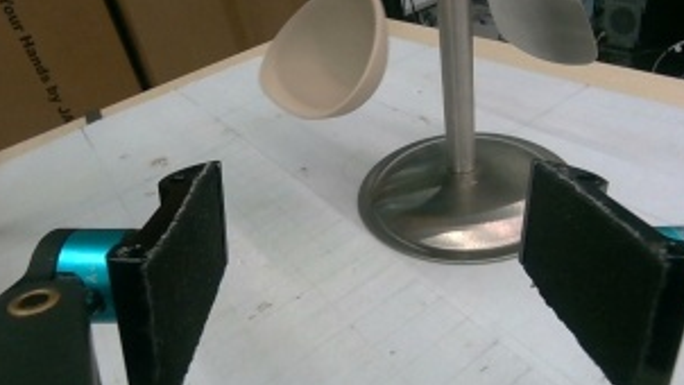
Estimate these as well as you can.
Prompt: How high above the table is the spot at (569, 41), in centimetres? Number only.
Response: 9.1

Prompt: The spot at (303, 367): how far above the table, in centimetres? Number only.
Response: 0.0

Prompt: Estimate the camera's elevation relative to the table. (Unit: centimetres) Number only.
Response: 21.5

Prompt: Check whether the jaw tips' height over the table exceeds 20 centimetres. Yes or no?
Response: No

